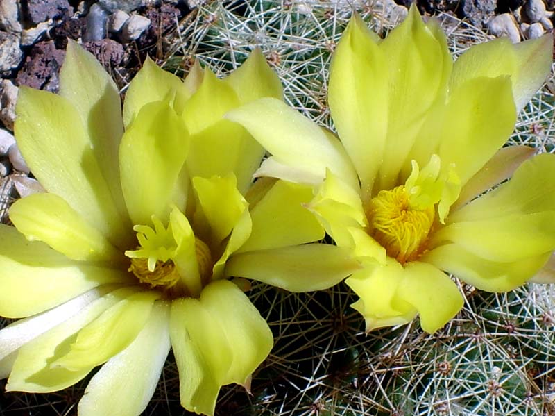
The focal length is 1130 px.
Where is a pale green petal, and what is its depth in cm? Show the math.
Location: (96, 112)
Endpoints: (72, 40), (127, 225)
Span in the image = √((127 − 72)² + (225 − 40)²) = 193 px
True span ≈ 1.6 cm
Distance from the camera = focal length × true span ÷ span in the image = 1130 × 1.6 ÷ 193 = 9.4 cm
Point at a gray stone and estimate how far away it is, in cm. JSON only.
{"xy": [504, 27], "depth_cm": 15.0}
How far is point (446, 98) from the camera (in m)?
0.09
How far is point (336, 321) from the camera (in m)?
0.10
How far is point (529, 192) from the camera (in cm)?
8.7
